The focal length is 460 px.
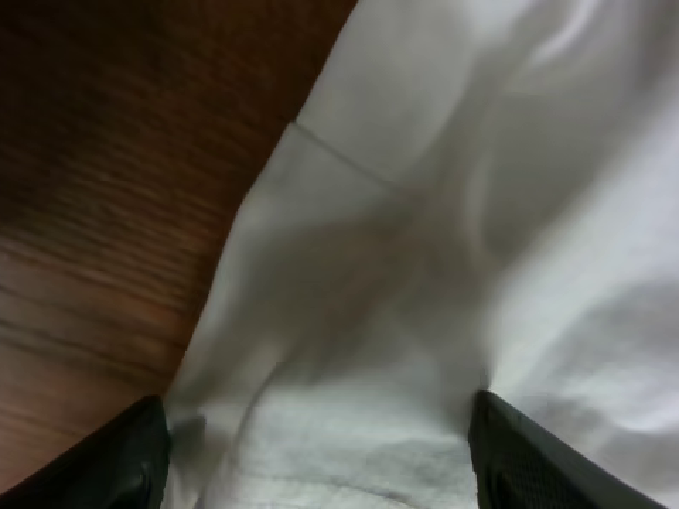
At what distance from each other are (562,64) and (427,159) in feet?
0.106

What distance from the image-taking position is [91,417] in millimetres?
100

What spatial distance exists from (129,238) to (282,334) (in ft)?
0.122

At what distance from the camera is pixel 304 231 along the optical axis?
95 mm

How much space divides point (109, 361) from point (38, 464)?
32mm

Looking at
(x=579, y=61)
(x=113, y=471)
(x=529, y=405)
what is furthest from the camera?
(x=529, y=405)

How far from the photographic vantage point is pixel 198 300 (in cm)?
9.6

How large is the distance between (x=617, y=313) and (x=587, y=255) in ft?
0.064

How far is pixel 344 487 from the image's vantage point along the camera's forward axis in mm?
110

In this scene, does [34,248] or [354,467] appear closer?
[34,248]

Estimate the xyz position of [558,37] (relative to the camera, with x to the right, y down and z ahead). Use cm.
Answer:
(4.2, -4.2, 9.0)

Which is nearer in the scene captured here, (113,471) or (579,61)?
(113,471)

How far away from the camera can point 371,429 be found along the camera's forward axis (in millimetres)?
105

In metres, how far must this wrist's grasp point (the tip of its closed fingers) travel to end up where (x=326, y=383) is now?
0.008

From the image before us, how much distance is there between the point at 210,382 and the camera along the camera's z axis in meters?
0.100

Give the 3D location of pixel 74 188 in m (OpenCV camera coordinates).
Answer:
(-0.051, -0.013, 0.086)

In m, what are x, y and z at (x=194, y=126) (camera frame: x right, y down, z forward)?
(-0.028, -0.024, 0.086)

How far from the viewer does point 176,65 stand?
0.083 m

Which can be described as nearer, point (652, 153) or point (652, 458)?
point (652, 153)

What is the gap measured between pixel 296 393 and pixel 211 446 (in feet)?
0.076

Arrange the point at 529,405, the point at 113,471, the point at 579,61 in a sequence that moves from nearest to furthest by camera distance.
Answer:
the point at 113,471, the point at 579,61, the point at 529,405

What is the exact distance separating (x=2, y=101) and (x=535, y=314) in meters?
0.115

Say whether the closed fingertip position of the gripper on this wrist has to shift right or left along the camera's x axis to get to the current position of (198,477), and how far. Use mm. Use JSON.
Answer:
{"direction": "left", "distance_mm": 28}

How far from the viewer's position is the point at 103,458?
0.220 feet

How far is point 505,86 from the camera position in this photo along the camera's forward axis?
3.65 inches

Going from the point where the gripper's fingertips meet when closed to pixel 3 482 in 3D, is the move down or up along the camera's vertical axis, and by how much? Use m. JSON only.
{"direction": "down", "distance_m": 0.018}

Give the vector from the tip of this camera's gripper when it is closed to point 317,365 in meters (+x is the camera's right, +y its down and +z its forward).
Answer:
(-0.001, -0.010, 0.005)
